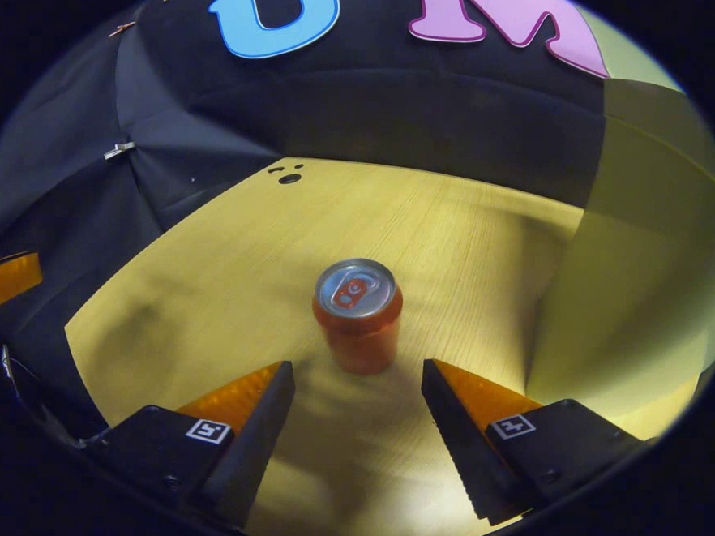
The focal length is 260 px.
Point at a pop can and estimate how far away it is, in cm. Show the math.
Position in the image: (358, 299)
Edges: (315, 316), (399, 316)
Size in the image = 399 - 315 = 84 px
True size ≈ 5.3 cm
Distance = focal length · true size / size in the image = 260 · 5.3 / 84 = 16.4 cm
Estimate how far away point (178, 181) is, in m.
0.71
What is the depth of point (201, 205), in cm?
81.2
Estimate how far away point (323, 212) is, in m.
0.46
